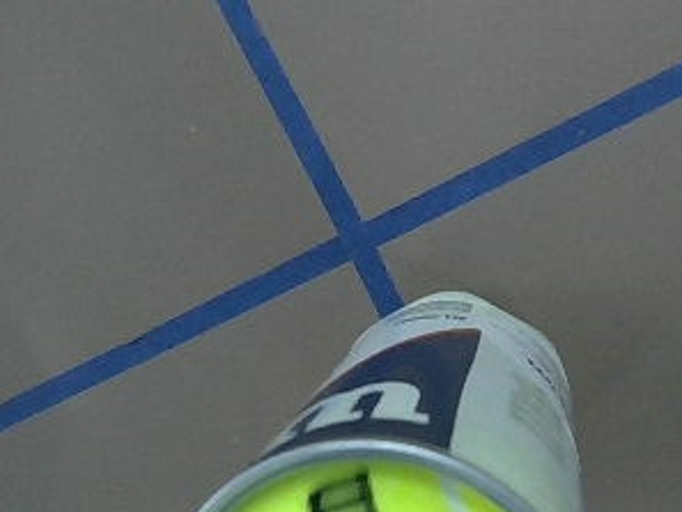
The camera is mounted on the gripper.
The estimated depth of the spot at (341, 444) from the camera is 17 centimetres.
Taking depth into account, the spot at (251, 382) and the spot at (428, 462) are 23 centimetres apart.
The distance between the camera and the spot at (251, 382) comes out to 40 centimetres.
